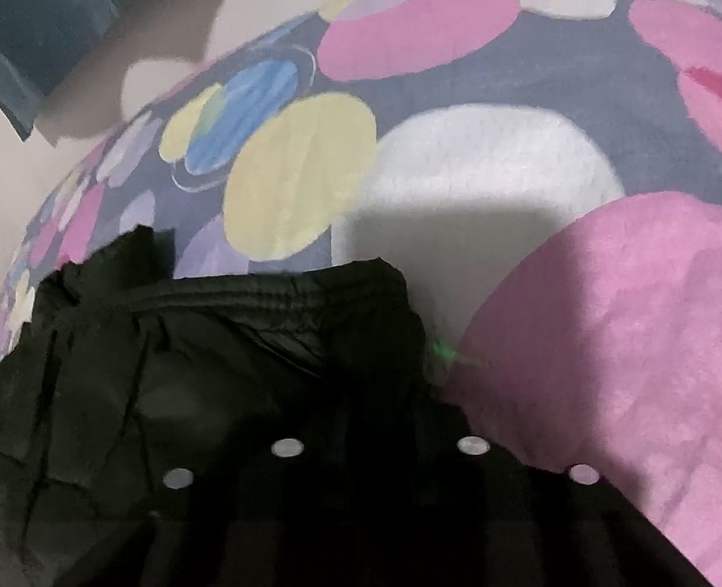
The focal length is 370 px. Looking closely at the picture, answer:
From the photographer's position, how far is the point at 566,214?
0.362 feet

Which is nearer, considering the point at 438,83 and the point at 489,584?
the point at 489,584

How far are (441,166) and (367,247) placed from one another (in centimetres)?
4.5

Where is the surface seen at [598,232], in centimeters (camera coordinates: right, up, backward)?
(7.9, 2.0, -10.3)

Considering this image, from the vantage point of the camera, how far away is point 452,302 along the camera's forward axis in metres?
0.121

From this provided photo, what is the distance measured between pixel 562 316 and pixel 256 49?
34.2 cm

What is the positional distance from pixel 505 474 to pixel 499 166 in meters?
0.110

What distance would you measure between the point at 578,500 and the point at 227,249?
187 millimetres

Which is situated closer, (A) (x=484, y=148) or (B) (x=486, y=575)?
(B) (x=486, y=575)

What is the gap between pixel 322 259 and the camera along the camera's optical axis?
0.154 meters

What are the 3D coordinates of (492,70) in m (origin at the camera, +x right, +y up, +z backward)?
(0.063, 0.110, -0.148)

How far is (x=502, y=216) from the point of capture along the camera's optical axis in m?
0.122

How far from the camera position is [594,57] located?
0.412ft

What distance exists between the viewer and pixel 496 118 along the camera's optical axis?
13.7 centimetres

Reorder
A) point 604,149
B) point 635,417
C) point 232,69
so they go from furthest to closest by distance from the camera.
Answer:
point 232,69 → point 604,149 → point 635,417

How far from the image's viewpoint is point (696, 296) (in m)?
0.079

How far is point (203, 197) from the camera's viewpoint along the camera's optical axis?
0.218m

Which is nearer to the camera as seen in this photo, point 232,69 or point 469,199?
point 469,199

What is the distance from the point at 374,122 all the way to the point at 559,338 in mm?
132

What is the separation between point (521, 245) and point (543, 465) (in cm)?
7.2

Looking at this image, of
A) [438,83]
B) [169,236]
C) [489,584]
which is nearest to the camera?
[489,584]

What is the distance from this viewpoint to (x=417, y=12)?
0.640 feet

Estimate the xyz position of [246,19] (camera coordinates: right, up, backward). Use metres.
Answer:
(-0.165, 0.376, -0.384)
